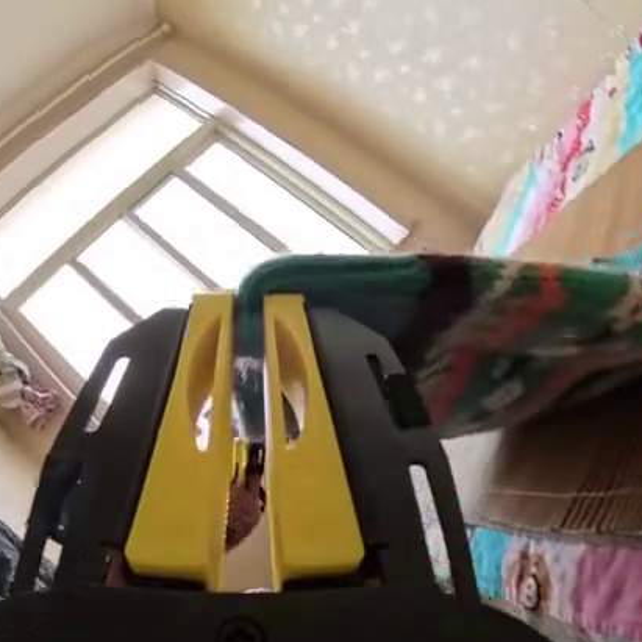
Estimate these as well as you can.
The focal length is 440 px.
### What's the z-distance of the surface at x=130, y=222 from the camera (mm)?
Around 2526 mm.

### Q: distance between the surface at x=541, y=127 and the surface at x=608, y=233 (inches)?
Roughly 49.0 in in a straight line.

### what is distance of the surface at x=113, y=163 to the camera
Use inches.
The camera is 103.6 in from the surface at x=113, y=163.

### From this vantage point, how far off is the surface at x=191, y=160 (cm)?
Roughly 269.0 cm.

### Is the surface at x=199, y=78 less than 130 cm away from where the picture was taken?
no

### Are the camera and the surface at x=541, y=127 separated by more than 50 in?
yes

